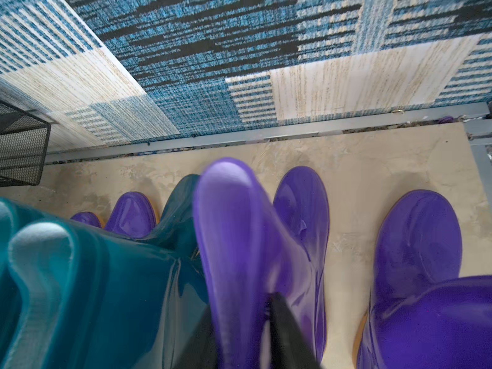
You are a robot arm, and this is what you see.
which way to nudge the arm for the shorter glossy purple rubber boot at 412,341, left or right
right
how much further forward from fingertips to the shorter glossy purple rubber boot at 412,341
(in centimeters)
3.0
